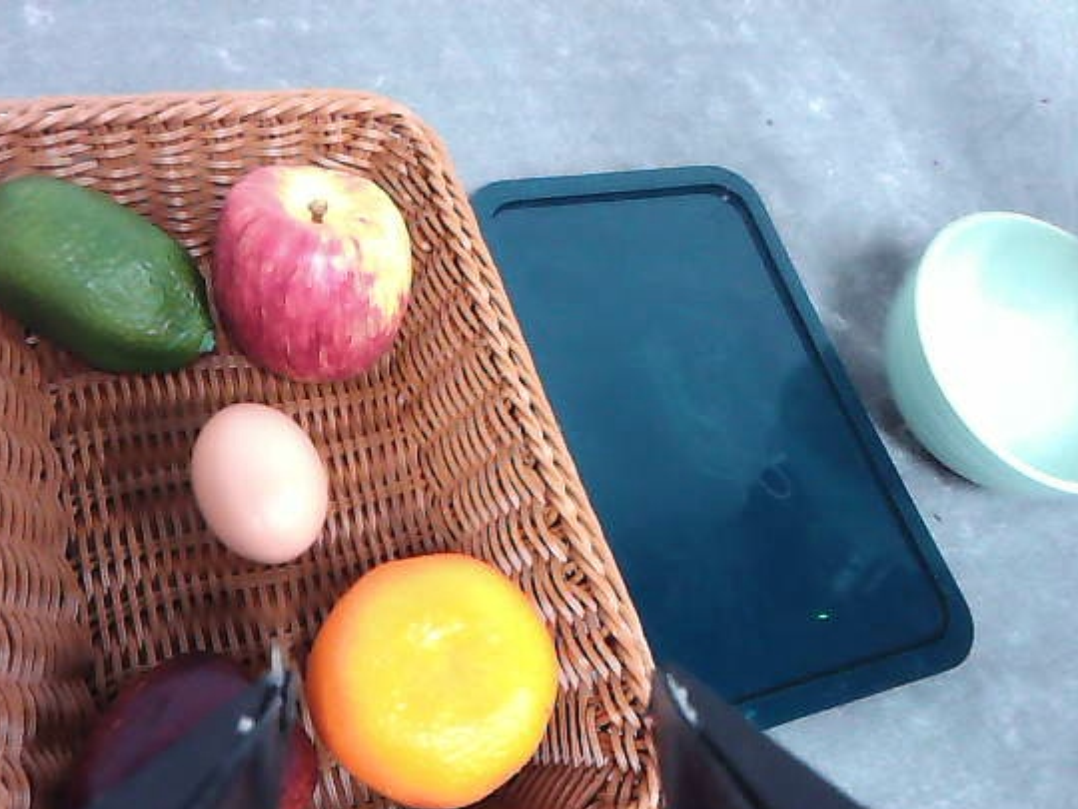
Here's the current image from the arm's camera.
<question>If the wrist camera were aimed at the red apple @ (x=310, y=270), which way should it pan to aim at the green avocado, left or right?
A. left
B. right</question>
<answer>A</answer>
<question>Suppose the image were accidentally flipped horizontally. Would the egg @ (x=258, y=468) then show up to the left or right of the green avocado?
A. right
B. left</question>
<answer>B</answer>
